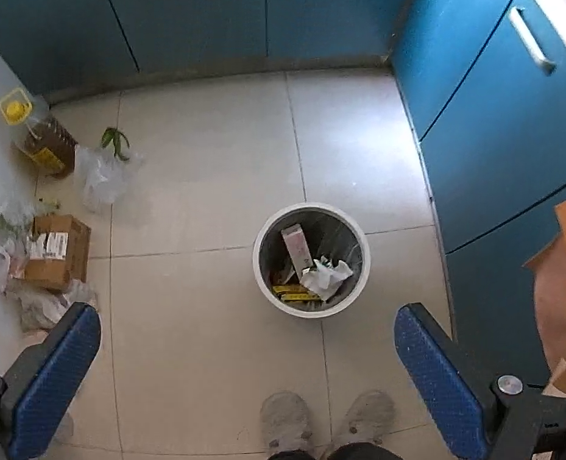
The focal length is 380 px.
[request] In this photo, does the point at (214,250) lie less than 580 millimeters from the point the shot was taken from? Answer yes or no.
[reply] No
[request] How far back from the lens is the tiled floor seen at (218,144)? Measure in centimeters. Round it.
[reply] 108 centimeters
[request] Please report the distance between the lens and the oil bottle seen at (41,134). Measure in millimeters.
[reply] 860 millimeters
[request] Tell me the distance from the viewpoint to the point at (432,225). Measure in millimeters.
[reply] 1037 millimeters
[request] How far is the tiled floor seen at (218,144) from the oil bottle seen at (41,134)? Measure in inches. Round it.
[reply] 21 inches
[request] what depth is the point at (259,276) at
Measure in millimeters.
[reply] 737 millimeters
